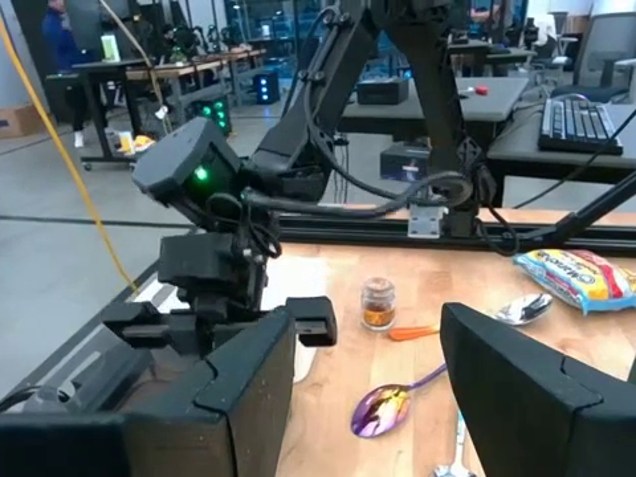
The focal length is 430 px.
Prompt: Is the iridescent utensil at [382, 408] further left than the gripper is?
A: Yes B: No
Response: B

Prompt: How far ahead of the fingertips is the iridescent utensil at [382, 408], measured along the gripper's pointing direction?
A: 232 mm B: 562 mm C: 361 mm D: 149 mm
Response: A

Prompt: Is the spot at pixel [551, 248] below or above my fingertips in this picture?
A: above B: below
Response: A

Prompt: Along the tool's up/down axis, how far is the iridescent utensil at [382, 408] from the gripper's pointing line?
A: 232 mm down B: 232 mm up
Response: A

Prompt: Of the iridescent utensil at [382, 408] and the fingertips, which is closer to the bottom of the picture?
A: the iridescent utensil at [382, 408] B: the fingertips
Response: A

